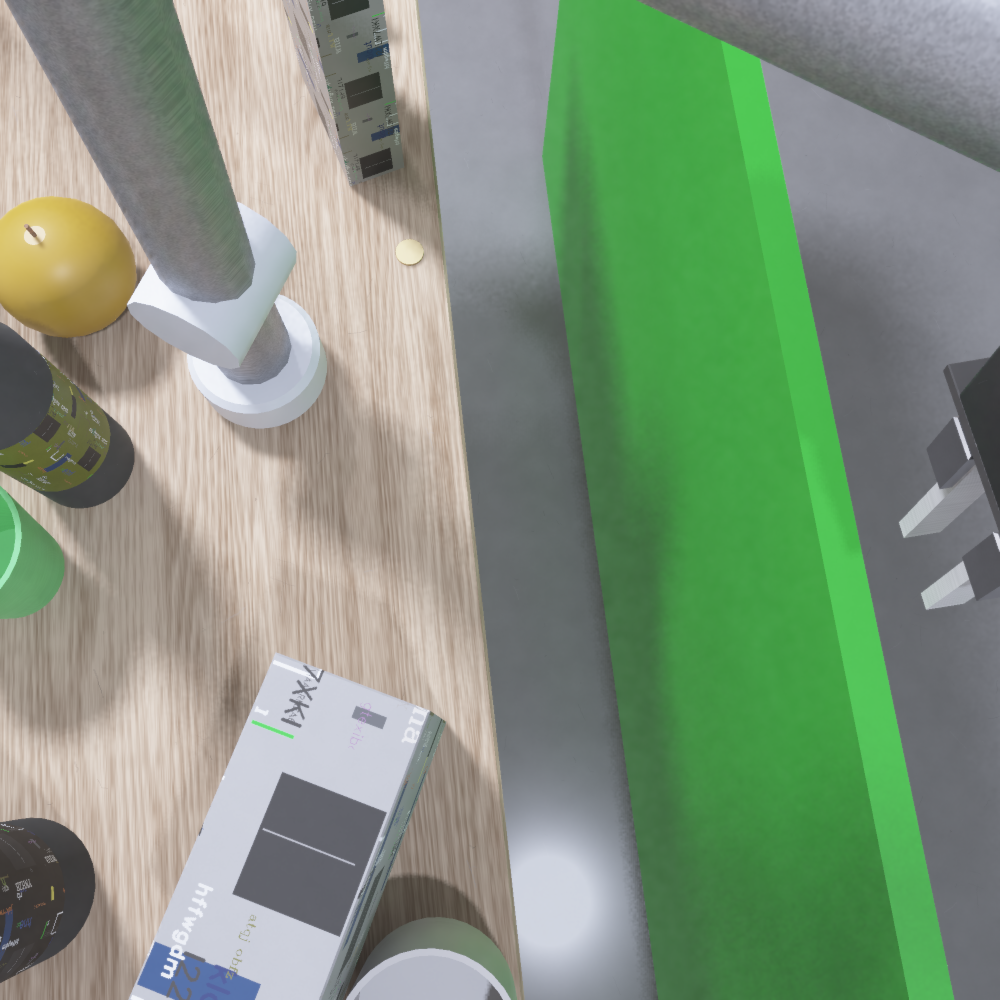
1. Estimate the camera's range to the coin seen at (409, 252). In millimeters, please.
617
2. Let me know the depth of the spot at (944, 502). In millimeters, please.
392
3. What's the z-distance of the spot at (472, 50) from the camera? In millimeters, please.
1420
